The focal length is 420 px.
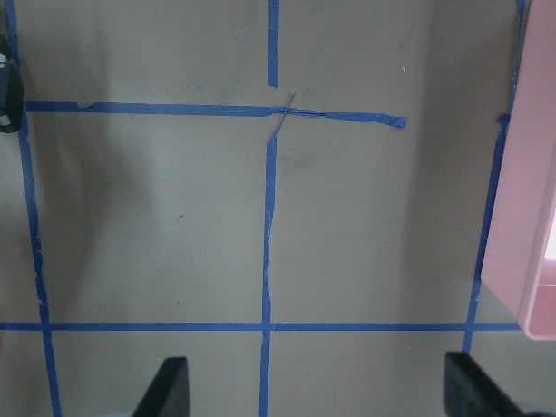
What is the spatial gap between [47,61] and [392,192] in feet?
1.196

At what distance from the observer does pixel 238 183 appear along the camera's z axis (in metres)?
0.437

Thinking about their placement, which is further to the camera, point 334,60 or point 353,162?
point 353,162

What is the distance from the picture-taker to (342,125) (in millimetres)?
425

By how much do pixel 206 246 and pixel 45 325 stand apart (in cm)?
20.5

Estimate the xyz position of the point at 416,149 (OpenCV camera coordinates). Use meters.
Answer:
(0.144, -0.062, 0.434)

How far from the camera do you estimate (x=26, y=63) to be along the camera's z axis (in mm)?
400

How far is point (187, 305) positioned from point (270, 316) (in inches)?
3.73

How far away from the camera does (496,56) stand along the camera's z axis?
0.412m

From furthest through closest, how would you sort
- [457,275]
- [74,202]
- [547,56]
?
[457,275], [74,202], [547,56]

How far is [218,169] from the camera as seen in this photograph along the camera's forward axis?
43.3cm

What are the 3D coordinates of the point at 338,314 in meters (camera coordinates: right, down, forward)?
(0.070, 0.121, 0.480)

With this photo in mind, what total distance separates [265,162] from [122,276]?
7.84 inches

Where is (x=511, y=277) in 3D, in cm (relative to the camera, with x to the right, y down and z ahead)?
(22.9, 6.8, 40.7)

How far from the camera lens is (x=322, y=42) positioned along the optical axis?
0.403 metres

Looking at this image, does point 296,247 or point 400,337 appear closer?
point 296,247

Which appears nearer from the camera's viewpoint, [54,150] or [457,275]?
[54,150]

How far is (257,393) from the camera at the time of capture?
505 mm

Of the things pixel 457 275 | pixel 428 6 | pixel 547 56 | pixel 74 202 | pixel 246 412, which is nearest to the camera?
pixel 547 56

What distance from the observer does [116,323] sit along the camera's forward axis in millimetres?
475

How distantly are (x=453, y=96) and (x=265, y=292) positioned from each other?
11.29 inches

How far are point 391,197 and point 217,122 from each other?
0.198 meters

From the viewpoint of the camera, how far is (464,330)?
49.2 centimetres
